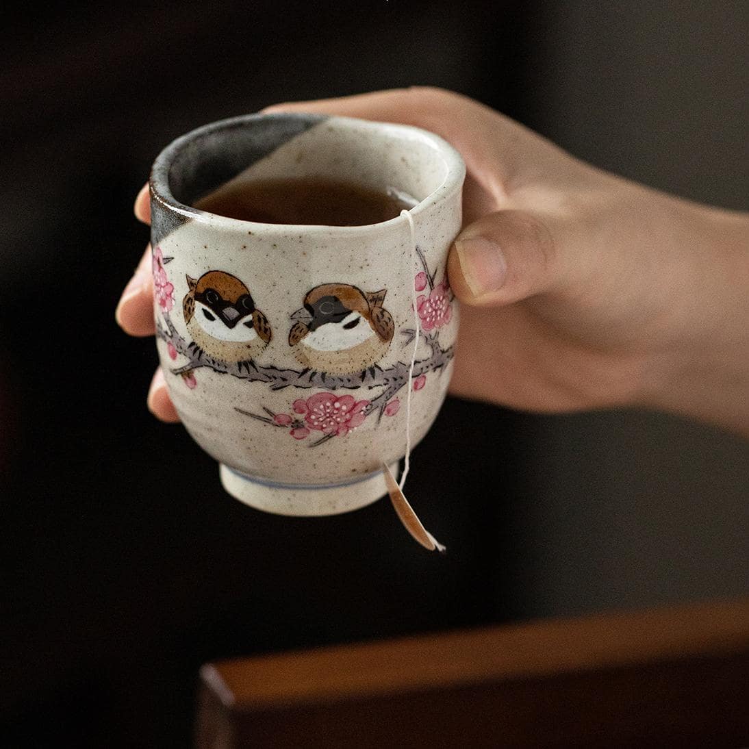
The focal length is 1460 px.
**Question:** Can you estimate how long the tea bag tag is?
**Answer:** 1.1 inches.

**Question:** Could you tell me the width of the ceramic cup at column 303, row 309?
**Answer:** 2.9 inches.

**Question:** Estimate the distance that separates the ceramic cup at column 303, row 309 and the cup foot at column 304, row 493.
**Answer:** 2.7 inches.

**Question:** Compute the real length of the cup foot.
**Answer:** 1.7 inches.

